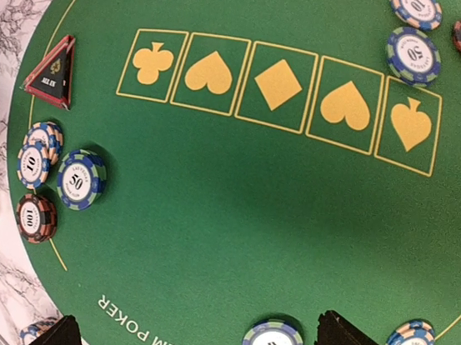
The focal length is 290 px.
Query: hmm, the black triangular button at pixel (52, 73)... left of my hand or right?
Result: Pretty sure it's left.
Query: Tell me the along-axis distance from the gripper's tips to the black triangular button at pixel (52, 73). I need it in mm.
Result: Around 174 millimeters to go.
